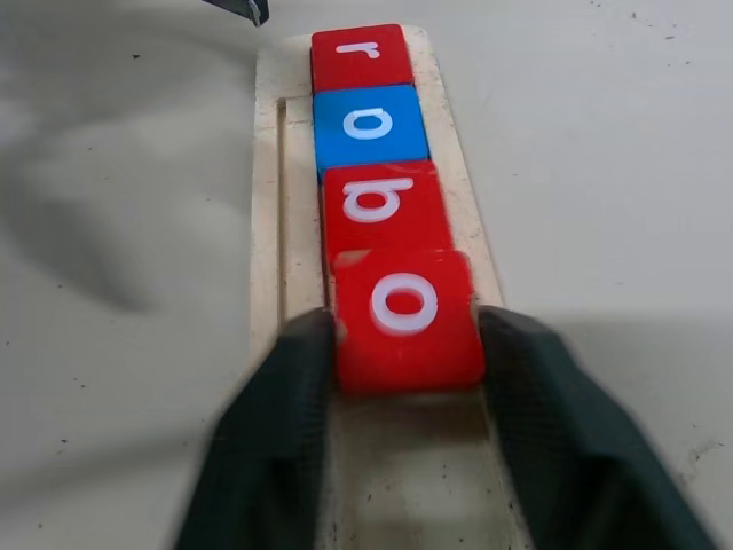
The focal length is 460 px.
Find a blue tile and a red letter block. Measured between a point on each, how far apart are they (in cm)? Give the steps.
Blue tile: at (364, 125), depth ≈ 13.5 cm
Red letter block: at (408, 335), depth ≈ 9.0 cm
Offset across the image ≈ 5.7 cm
Depth offset = 13.5 − 9.0 = 4.5 cm
Distance = √(offset across the image² + depth offset²) = √(5.7² + 4.5²) = 7.3 cm
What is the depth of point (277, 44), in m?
0.17
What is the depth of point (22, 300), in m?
0.12
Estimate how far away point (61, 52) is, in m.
0.18
